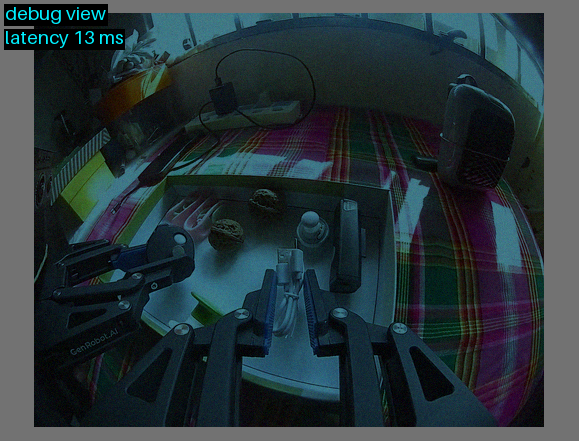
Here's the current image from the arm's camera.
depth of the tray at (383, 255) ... 13.0 centimeters
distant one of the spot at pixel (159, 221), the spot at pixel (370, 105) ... the spot at pixel (370, 105)
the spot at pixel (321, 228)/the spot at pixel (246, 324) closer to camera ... the spot at pixel (246, 324)
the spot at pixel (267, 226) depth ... 17.4 centimeters
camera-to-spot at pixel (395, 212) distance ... 16.9 centimeters
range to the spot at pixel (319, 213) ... 17.5 centimeters
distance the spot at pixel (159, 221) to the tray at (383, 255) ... 23.6 centimeters
